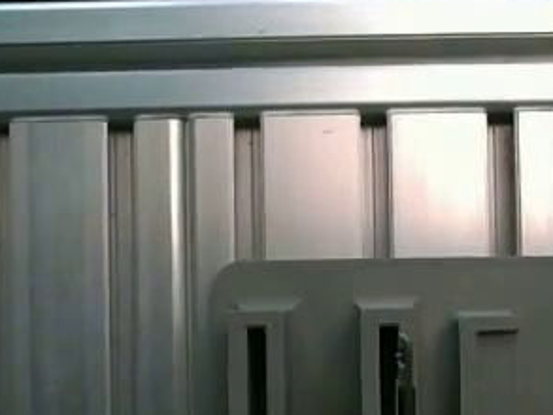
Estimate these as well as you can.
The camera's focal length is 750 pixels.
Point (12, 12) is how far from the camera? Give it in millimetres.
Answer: Approximately 247 mm
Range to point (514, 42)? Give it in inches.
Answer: Approximately 9.1 in
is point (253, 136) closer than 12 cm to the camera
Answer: Nope
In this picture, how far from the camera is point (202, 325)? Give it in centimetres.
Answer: Approximately 23.0 cm
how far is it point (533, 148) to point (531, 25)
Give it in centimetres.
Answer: Approximately 3.8 cm
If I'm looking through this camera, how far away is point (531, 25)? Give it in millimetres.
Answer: Approximately 231 mm
